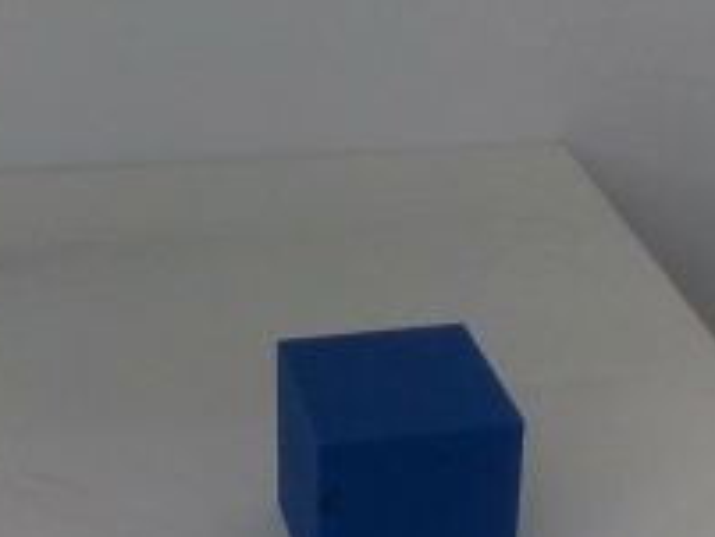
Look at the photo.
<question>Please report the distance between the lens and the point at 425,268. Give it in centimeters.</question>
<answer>58.3 cm.</answer>
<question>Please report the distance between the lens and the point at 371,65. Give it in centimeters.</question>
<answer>66.1 cm.</answer>
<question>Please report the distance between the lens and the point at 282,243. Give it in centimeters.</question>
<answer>60.0 cm.</answer>
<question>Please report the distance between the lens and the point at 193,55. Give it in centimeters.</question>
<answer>64.5 cm.</answer>
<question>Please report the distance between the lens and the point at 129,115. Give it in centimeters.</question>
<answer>65.1 cm.</answer>
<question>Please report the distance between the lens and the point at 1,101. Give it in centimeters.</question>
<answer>63.8 cm.</answer>
